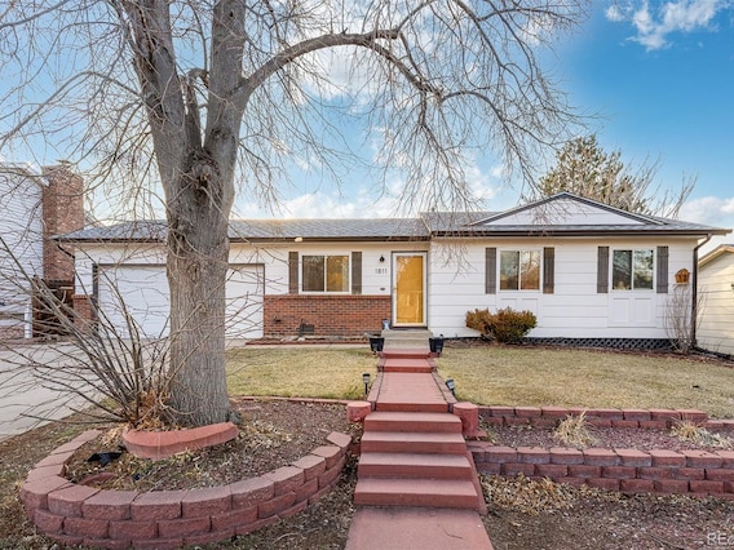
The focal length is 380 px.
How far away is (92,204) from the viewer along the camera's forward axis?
3631 millimetres

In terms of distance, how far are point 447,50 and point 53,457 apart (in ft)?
17.8

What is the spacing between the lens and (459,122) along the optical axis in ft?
15.5

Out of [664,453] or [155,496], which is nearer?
[155,496]

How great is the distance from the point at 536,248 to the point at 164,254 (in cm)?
916

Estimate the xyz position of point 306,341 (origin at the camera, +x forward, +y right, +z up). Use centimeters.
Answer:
(1021, -160, -179)

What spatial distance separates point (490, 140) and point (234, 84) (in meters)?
3.11

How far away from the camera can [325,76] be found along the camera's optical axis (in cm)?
407

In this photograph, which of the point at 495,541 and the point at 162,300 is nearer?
the point at 495,541

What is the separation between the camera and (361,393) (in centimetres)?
486

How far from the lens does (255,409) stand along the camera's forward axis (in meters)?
4.15

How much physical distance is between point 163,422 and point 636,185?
2463 centimetres

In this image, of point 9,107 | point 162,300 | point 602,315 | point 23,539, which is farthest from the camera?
point 162,300

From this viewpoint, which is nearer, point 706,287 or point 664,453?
point 664,453

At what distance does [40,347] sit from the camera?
3.21 metres

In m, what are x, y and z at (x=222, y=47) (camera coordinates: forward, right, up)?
(3.45, -1.30, 2.06)

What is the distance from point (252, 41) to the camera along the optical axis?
335 cm

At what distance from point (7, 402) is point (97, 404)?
3975 mm

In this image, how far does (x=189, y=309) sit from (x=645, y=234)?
425 inches

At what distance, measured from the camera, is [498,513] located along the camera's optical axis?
118 inches

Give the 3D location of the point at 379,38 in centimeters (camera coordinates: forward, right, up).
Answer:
(405, 14, 254)

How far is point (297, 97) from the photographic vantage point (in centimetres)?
398

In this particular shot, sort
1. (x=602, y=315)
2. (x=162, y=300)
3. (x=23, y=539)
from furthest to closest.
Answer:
(x=162, y=300), (x=602, y=315), (x=23, y=539)
